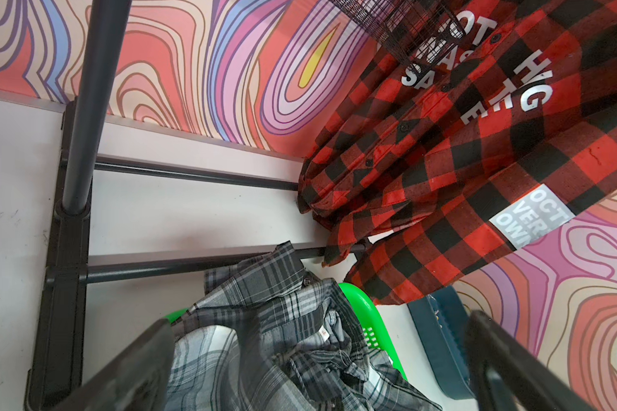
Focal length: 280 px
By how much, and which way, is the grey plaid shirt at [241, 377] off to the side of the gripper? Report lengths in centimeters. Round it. Left by 6cm.
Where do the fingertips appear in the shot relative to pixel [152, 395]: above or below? Above.
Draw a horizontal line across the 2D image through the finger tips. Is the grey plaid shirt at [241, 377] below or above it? Below.
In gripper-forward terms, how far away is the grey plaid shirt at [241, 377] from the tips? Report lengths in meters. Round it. Roughly 0.09m.
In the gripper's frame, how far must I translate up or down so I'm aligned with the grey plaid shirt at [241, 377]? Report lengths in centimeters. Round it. Down by 18cm.
